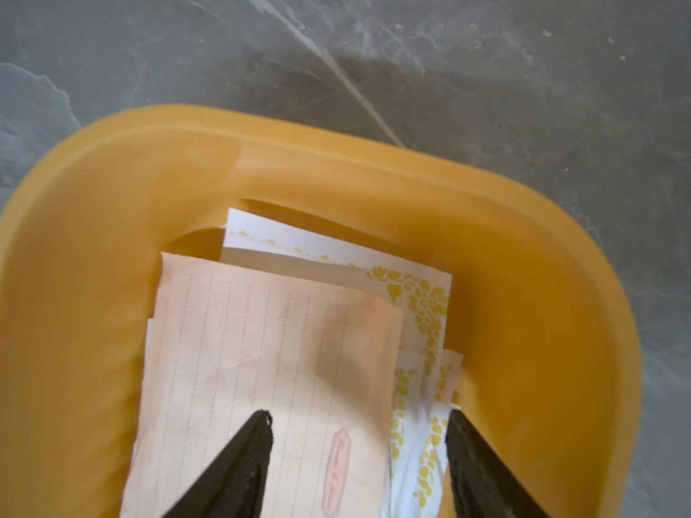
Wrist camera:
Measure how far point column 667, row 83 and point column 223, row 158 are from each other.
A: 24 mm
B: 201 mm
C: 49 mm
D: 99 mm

B

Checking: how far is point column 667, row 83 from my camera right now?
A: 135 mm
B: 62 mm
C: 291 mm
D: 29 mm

A

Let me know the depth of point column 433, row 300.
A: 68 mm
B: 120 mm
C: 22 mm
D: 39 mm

B

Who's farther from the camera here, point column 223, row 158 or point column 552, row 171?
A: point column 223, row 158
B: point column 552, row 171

B

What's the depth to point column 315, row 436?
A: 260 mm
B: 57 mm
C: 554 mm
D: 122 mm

D

